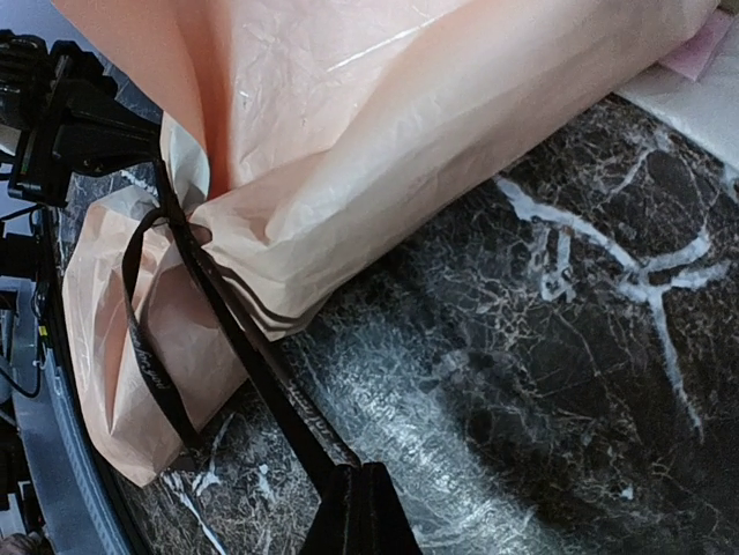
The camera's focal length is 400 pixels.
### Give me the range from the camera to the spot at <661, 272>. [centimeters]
8.8 centimeters

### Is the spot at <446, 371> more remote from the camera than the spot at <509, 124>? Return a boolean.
true

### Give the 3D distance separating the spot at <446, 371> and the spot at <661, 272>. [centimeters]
7.3 centimeters

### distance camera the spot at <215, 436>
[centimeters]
18.6 centimeters

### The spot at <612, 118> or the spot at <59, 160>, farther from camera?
the spot at <59, 160>

